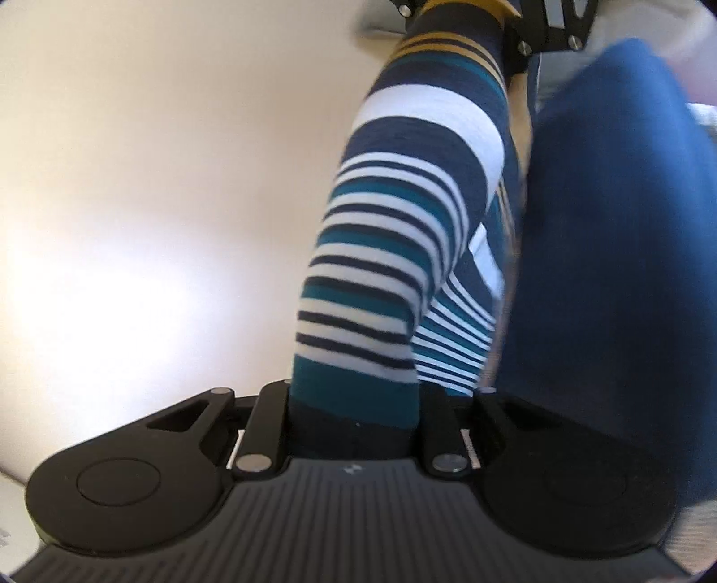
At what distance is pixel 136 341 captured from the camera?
0.716m

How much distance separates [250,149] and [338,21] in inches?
11.83

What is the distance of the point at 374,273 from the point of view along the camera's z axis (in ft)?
0.241

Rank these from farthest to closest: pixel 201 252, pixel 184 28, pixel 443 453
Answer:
pixel 201 252 → pixel 184 28 → pixel 443 453

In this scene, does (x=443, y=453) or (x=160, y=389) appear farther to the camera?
(x=160, y=389)

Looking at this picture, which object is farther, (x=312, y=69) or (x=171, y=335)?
(x=171, y=335)

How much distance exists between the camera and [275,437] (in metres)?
0.067

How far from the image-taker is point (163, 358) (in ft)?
2.466

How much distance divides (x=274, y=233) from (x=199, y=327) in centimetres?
29.0

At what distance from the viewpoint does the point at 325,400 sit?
75 mm

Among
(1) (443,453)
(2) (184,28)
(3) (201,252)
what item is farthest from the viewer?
(3) (201,252)

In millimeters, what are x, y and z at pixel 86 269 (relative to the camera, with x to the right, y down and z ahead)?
(-612, -51, 597)

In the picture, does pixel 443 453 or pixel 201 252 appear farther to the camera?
pixel 201 252

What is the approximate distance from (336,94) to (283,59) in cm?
12.1

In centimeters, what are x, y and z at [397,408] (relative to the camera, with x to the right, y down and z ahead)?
(1.1, 2.7, 7.5)

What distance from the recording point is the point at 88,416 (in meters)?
0.804

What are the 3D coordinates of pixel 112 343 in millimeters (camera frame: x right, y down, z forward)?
(-620, 132, 704)

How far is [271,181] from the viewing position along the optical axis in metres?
0.610

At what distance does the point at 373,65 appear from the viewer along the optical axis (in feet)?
1.725

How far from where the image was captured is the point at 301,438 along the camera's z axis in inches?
3.03

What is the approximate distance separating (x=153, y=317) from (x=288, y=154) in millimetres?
485

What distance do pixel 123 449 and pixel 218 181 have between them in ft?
2.049

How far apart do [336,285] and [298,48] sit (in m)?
0.614
